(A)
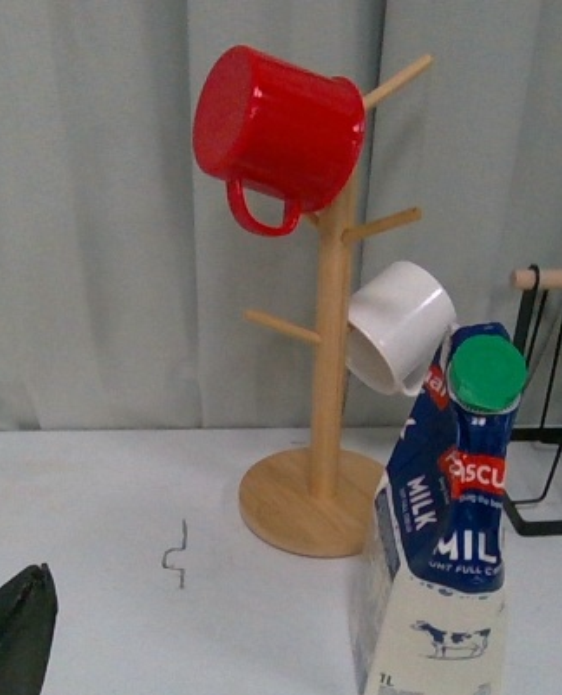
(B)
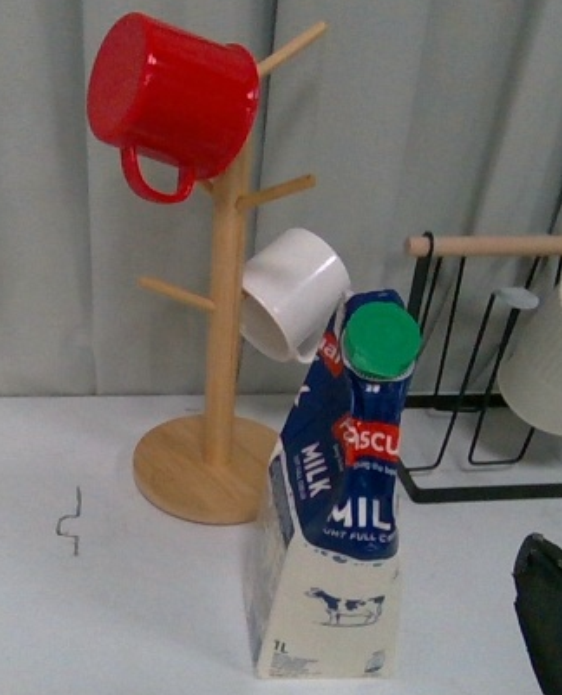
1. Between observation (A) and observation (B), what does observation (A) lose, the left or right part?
Right.
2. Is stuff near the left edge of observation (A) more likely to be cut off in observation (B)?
Yes.
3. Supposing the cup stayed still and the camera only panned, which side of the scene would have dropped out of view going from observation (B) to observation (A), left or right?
Right.
